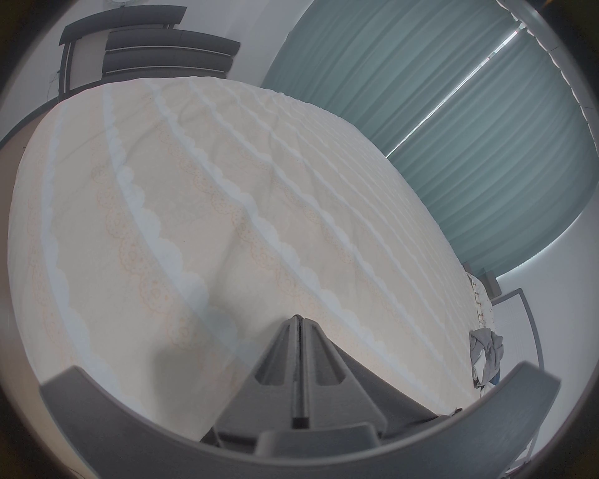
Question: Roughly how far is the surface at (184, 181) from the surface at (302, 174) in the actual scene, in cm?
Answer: Close to 15.0 centimeters.

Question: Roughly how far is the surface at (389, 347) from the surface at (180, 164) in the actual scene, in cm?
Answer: Close to 28.7 centimeters.

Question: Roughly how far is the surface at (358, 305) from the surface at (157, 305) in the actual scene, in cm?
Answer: Close to 16.8 centimeters.

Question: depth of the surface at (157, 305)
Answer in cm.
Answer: The surface at (157, 305) sits about 7.0 centimeters away.

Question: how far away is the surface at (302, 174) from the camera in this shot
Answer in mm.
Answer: The camera is 218 millimeters from the surface at (302, 174).

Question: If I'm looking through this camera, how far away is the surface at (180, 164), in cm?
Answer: About 12.1 centimeters from the camera.

